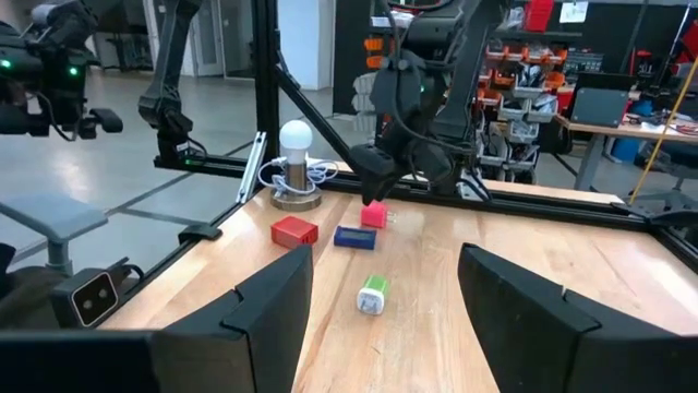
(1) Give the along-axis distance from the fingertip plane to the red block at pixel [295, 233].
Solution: The red block at pixel [295, 233]: 36.5 cm.
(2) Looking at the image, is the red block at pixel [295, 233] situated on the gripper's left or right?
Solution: For the red block at pixel [295, 233], it's left.
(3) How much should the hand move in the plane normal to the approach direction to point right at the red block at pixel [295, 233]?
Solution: Go 9.2 cm to the left and 17.1 cm down.
